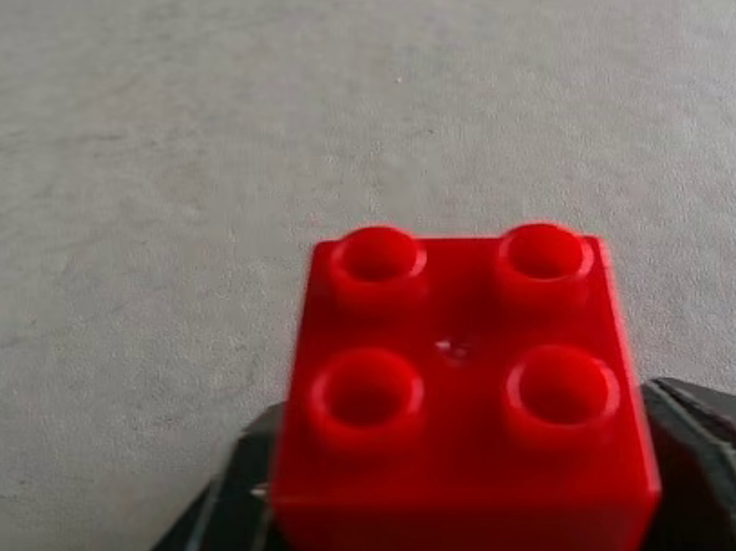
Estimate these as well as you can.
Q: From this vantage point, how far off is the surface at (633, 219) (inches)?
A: Approx. 4.8in
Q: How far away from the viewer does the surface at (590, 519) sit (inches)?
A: Approx. 2.4in
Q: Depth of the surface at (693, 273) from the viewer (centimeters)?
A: Approx. 11.3cm
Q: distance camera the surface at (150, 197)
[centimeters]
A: Approx. 13.9cm
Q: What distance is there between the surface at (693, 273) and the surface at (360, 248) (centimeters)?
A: Approx. 6.4cm
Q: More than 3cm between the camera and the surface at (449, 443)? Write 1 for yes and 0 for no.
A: 1
